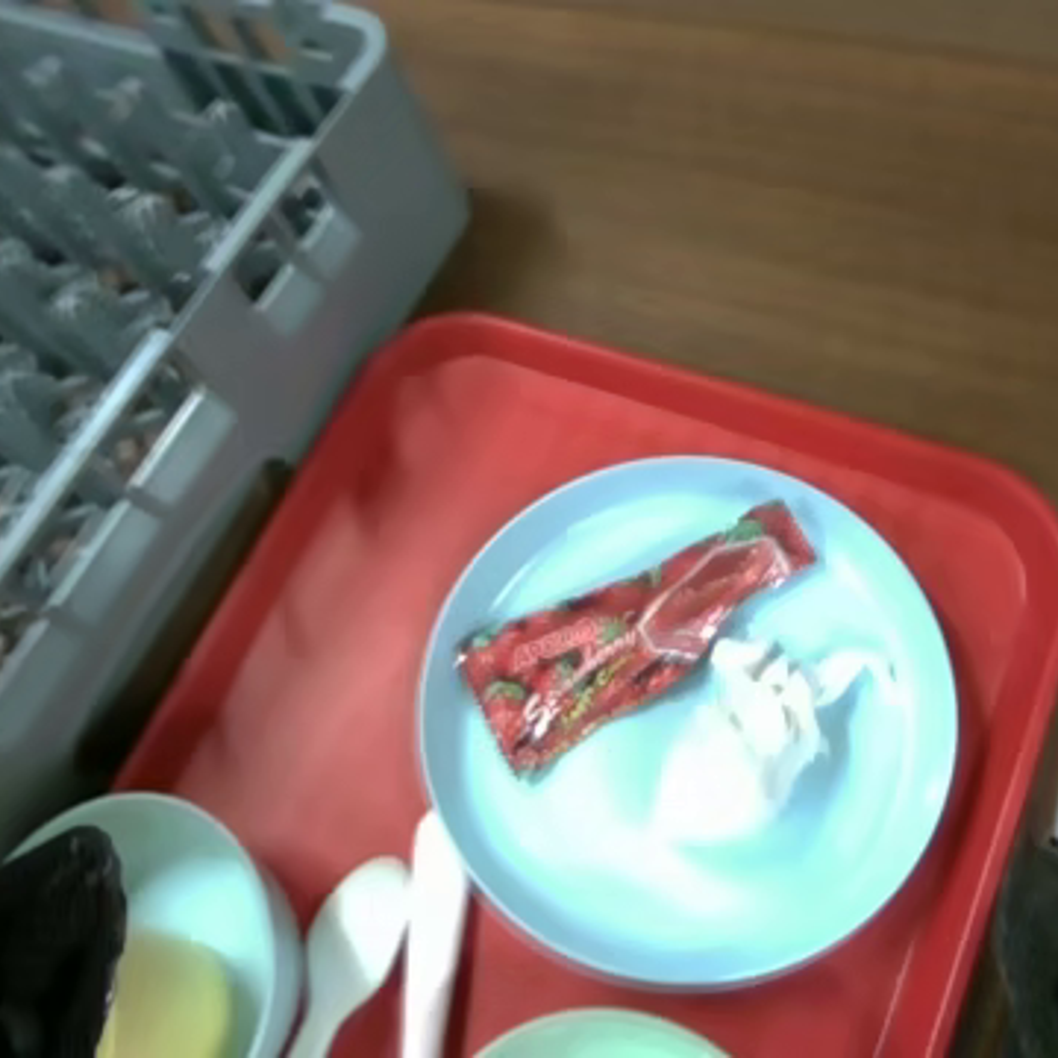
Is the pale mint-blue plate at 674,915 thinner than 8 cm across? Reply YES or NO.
NO

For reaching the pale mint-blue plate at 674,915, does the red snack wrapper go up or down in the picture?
Down

